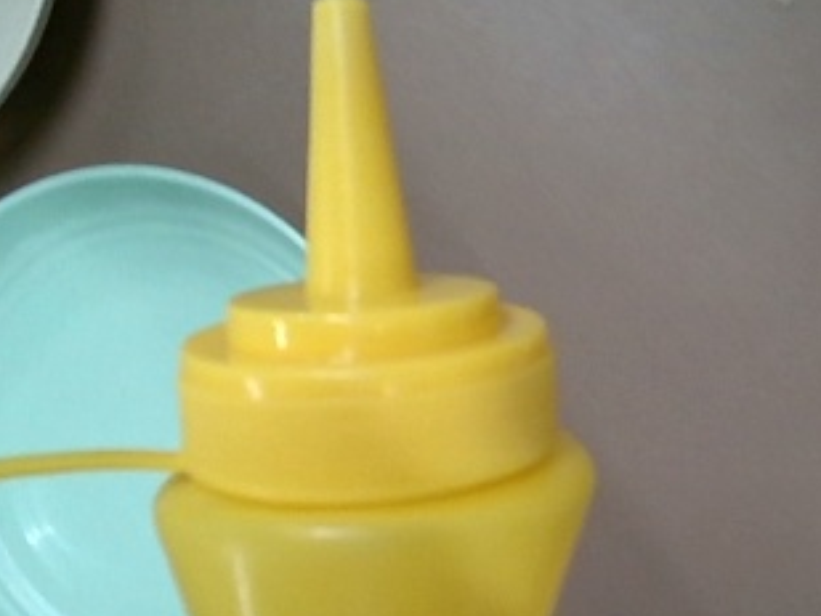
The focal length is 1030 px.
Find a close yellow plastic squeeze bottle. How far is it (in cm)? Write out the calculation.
Location: (370, 519)
Endpoints: (171, 483), (557, 593)
Apparent size = √((557 - 171)² + (593 - 483)²) = 401 px
Physical size ≈ 3.4 cm
Depth = focal length · physical size / apparent size = 1030 · 3.4 / 401 = 8.7 cm
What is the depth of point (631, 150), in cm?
33.9
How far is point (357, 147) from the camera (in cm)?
8.5
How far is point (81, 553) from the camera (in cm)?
38.1
